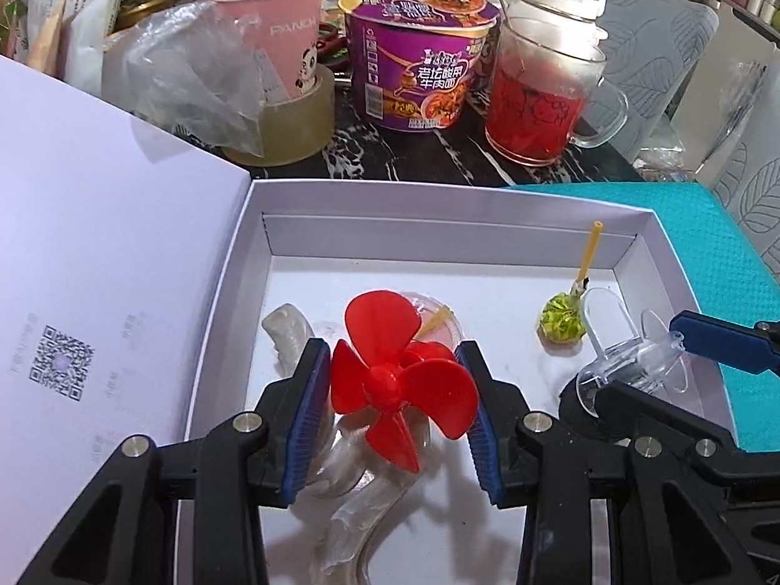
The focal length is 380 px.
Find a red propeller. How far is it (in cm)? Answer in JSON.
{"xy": [394, 372], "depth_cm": 9.9}
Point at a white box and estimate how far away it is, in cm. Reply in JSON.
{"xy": [72, 203], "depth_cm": 10.3}
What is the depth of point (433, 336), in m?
0.17
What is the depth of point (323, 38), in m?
0.36
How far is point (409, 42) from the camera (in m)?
0.25
